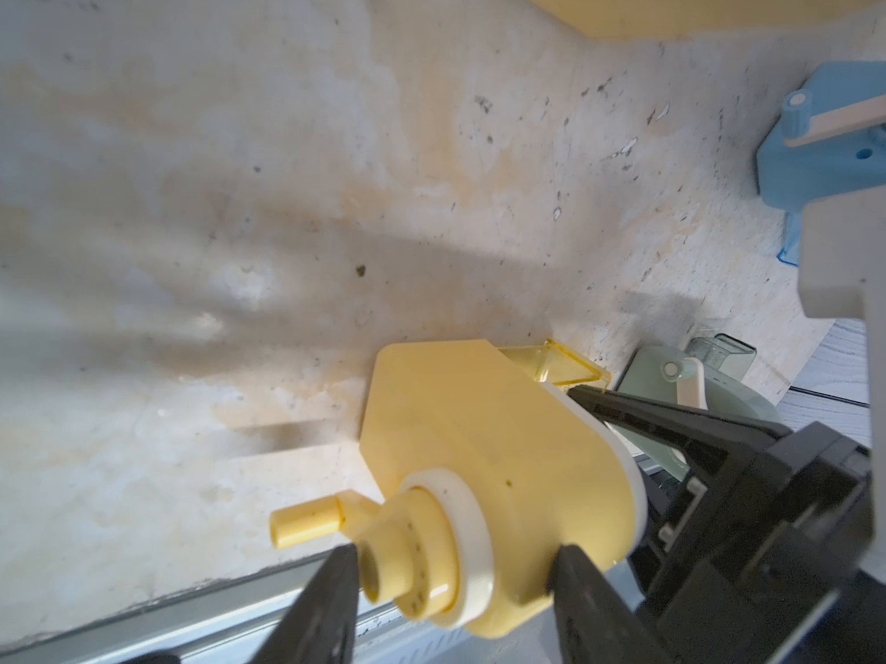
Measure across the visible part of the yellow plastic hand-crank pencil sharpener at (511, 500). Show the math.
Actual span ≈ 8.9 cm
Opposite edges: (364, 415), (618, 562)
Span in pixels = √((618 - 364)² + (562 - 415)²) = 293 px
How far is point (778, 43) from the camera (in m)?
0.186
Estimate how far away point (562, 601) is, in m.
0.084
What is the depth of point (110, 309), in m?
0.089
